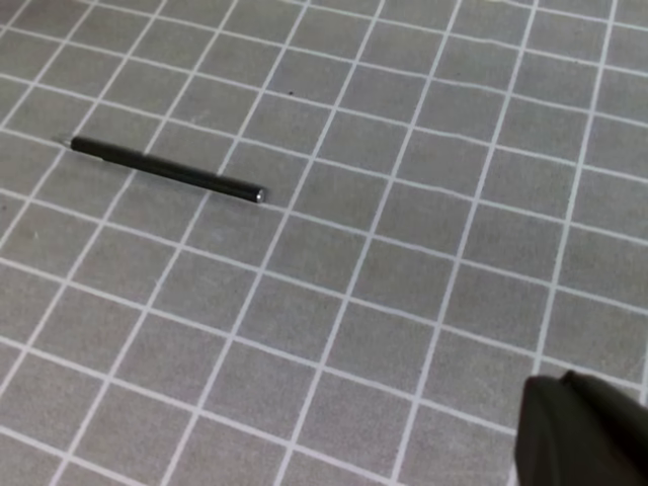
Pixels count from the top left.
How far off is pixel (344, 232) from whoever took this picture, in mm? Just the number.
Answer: 339
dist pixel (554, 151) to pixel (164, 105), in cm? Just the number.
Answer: 23.7
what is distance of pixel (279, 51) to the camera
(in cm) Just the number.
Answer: 40.8
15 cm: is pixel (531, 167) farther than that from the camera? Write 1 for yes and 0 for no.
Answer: 1
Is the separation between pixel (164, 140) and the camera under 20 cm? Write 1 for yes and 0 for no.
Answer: 0
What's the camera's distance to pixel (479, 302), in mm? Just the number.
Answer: 314
